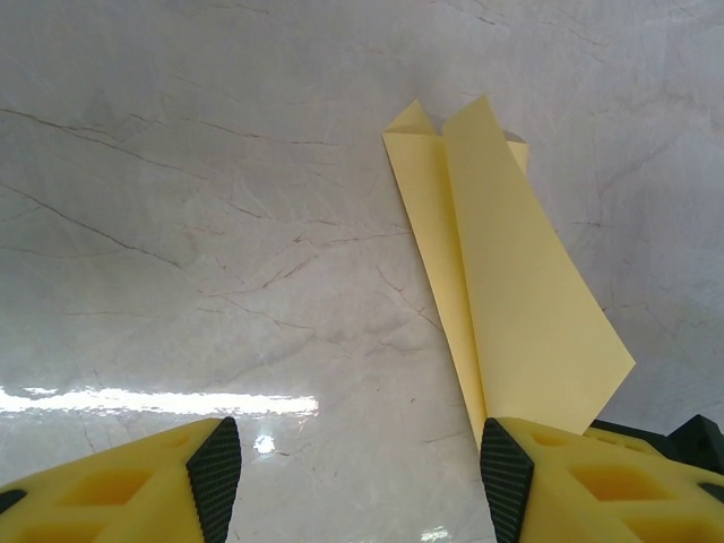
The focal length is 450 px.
Q1. Which is at a greater distance from the camera, the point at (265, 19) or the point at (475, 448)? Reply in plain English.
A1. Looks like the point at (475, 448).

Q2. As seen in the photo, which lies farther from the camera: the point at (369, 324) or the point at (690, 472)? Reply in plain English.
A2. The point at (369, 324).

Q3. I want to know how far the point at (115, 292) is from the camera. Report lengths in cm. Reply in plain English.
A3. I'd estimate 12.5 centimeters.

Q4. What's the z-distance of the point at (516, 88) from the camera in cm? Reply in plain English.
A4. The point at (516, 88) sits about 18.3 centimeters away.

Q5. What's the distance to the point at (446, 111) from the camera position in cm? Reply in plain English.
A5. About 16.8 centimeters from the camera.

Q6. how far is the point at (690, 472) from the point at (516, 88) in real life
Report lengths in cm. Reply in plain English.
A6. The distance is about 16.0 centimeters.

Q7. What is the distance between the point at (446, 111) and the point at (475, 448), measured point to point in cm? Reply in plain English.
A7. I'd say 16.5 centimeters.

